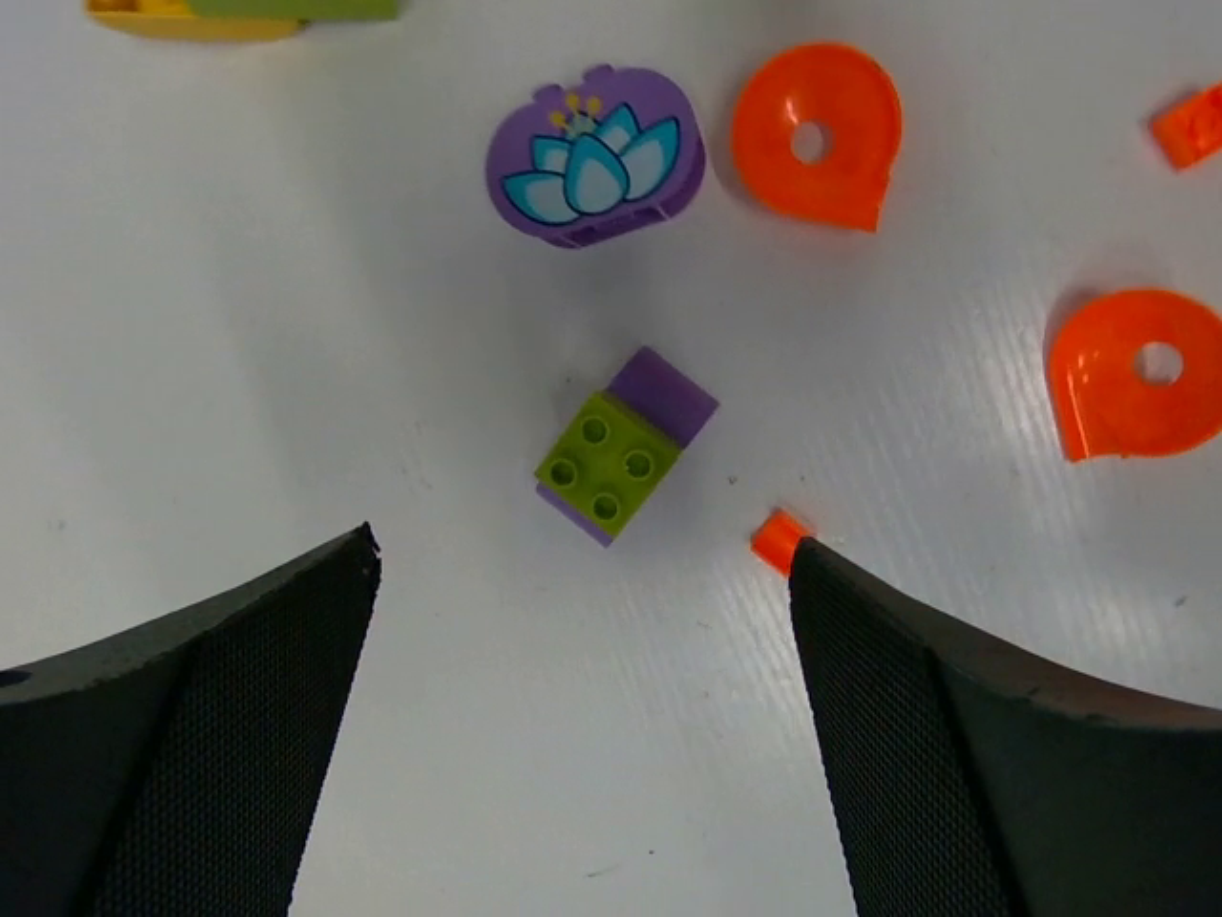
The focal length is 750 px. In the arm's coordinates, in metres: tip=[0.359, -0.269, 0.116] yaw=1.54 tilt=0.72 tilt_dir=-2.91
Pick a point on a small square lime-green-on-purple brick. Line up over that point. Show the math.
Small square lime-green-on-purple brick: at (625, 446)
Where the gripper would land: (648, 475)
Error right in the image ≈ -0.007 m
Error up in the image ≈ 0.008 m
Image right, in the arm's axes = (cos(yaw), sin(yaw)) = (cos(1.54), sin(1.54)) = (0.031, 1.000)
Image up, in the arm's axes = (-sin(yaw), cos(yaw)) = (-1.000, 0.031)
Move = error right × image right + error up × image up = -0.007 × (0.031, 1.000) + 0.008 × (-1.000, 0.031) = (-0.008, -0.007) m
New position = tip + move = (0.359, -0.269) + (-0.008, -0.007) = (0.351, -0.276) m
Distance to move = √((-0.008)² + (-0.007)²) = 0.011 m
Lined up to begin with (within 0.02 m)? 0.011 < 0.02, so yes
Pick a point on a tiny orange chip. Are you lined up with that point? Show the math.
Tiny orange chip: at (778, 541)
Where the gripper would land: (648, 475)
Error right in the image ≈ 0.039 m
Error up in the image ≈ -0.025 m
Image right, in the arm's axes = (cos(yaw), sin(yaw)) = (cos(1.54), sin(1.54)) = (0.031, 1.000)
Image up, in the arm's axes = (-sin(yaw), cos(yaw)) = (-1.000, 0.031)
Move = error right × image right + error up × image up = 0.039 × (0.031, 1.000) + (-0.025) × (-1.000, 0.031) = (0.026, 0.038) m
New position = tip + move = (0.359, -0.269) + (0.026, 0.038) = (0.385, -0.231) m
Distance to move = √(0.026² + 0.038²) = 0.046 m
Lined up (within 0.02 m)? 0.046 ≥ 0.02, so no
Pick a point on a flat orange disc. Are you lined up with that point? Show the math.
Flat orange disc: at (820, 134)
Where the gripper would land: (648, 475)
Error right in the image ≈ 0.045 m
Error up in the image ≈ 0.098 m
Image right, in the arm's axes = (cos(yaw), sin(yaw)) = (cos(1.54), sin(1.54)) = (0.031, 1.000)
Image up, in the arm's axes = (-sin(yaw), cos(yaw)) = (-1.000, 0.031)
Move = error right × image right + error up × image up = 0.045 × (0.031, 1.000) + 0.098 × (-1.000, 0.031) = (-0.097, 0.048) m
New position = tip + move = (0.359, -0.269) + (-0.097, 0.048) = (0.262, -0.221) m
Distance to move = √((-0.097)² + 0.048²) = 0.108 m
Lined up (within 0.02 m)? 0.108 ≥ 0.02, so no
